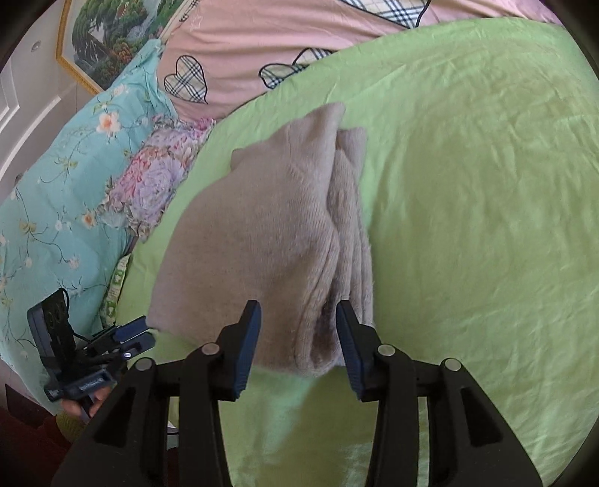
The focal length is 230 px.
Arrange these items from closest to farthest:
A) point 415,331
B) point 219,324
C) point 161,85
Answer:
1. point 415,331
2. point 219,324
3. point 161,85

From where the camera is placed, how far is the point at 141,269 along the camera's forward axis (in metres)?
0.467

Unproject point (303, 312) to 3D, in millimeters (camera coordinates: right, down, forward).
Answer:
(4, 36, 122)

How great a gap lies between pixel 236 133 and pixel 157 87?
0.462m

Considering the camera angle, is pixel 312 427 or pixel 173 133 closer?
pixel 312 427

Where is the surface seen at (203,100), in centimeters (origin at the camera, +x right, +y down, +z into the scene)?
(-29.2, -45.8, 57.6)

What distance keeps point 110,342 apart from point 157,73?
2.780 feet

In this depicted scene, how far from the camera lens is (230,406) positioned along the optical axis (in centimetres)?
16.6

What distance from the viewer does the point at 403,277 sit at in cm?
14.1

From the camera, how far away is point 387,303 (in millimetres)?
137

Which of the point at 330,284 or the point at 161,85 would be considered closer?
the point at 330,284

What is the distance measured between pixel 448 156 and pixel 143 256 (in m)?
0.652

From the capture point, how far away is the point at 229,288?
0.576 feet

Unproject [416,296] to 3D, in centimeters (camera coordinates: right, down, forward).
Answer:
(7.5, 3.1, 12.7)

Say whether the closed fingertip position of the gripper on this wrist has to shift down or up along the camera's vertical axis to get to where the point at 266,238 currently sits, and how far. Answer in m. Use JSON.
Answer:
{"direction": "up", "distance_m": 0.042}

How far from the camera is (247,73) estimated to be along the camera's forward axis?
1.515 feet

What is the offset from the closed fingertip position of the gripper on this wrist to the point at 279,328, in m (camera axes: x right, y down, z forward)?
(-0.011, 0.012, 0.002)

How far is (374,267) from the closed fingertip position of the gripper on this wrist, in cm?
6.7

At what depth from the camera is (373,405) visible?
0.344 ft

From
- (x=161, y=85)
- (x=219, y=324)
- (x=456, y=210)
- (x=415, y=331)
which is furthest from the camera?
(x=161, y=85)

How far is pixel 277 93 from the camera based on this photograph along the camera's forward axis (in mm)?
463

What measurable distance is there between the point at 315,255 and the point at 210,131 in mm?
710

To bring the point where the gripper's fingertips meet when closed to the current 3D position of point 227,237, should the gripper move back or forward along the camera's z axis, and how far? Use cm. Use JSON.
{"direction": "forward", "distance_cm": 6.3}

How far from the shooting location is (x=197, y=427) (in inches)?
1.69

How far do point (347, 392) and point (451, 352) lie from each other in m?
0.070

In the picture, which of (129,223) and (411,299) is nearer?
(411,299)

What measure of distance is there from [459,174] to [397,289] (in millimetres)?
111
